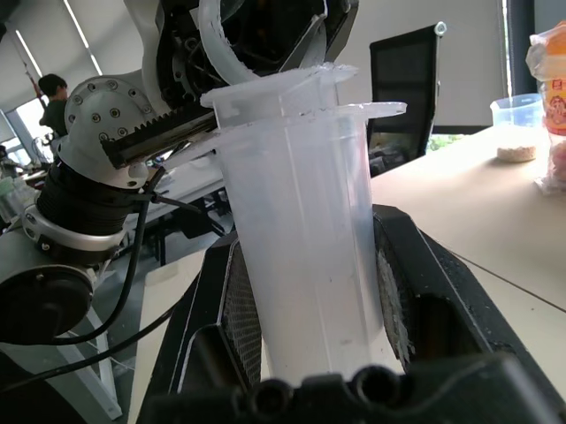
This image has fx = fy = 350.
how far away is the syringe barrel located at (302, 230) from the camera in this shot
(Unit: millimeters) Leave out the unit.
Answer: 75
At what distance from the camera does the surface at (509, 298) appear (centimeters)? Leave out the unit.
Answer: 31.5
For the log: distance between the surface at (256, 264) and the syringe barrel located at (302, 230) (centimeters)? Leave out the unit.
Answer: 1.4
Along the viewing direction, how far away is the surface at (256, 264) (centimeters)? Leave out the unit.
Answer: 8.1
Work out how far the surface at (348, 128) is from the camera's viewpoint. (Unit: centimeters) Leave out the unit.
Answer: 7.2
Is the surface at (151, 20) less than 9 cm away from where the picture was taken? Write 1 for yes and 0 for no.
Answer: 0
